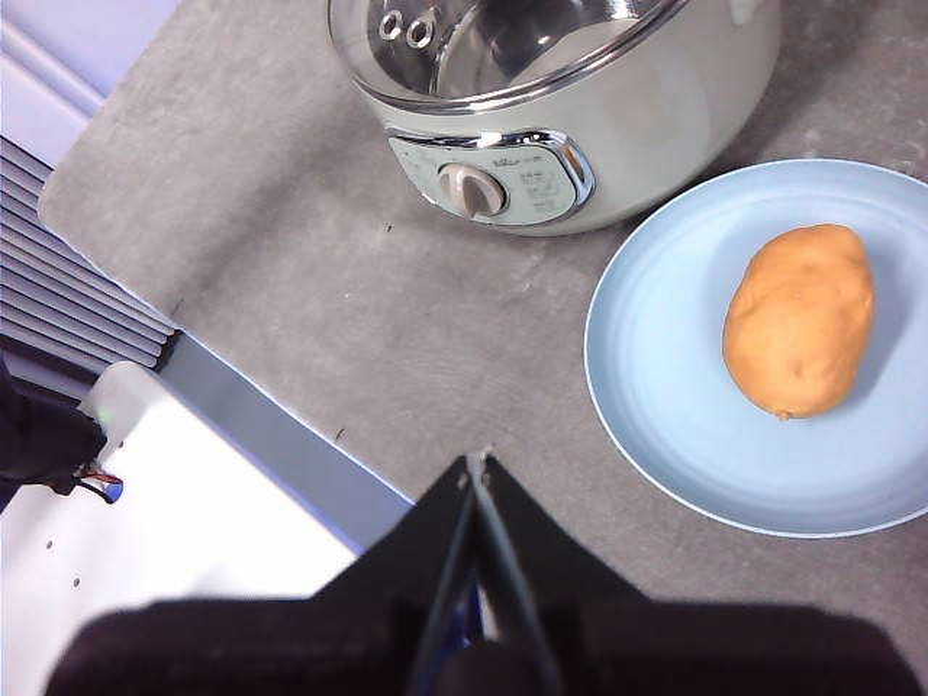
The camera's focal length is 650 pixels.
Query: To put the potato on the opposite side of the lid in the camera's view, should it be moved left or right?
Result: left
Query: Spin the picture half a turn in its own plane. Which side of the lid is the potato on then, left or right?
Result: left
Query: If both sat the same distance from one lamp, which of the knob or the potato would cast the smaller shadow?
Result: the knob
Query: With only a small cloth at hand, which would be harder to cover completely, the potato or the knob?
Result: the potato
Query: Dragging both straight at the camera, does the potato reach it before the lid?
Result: yes
